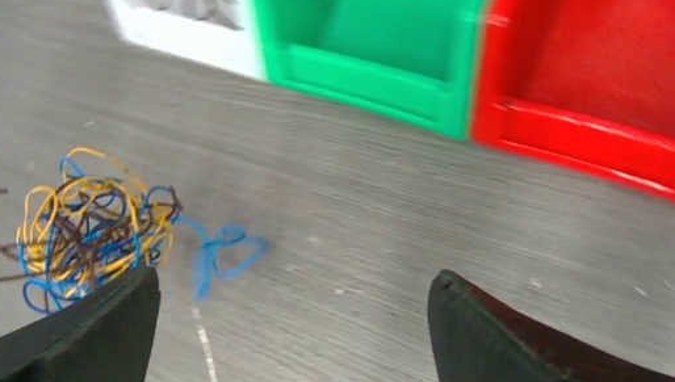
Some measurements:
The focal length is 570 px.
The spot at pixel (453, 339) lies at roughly 12.5 centimeters from the camera.
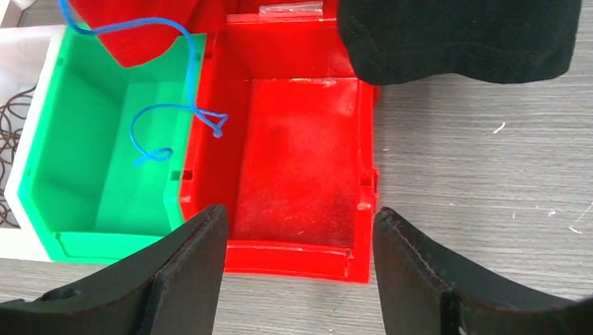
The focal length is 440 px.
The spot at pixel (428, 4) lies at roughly 15.4 centimeters from the camera.
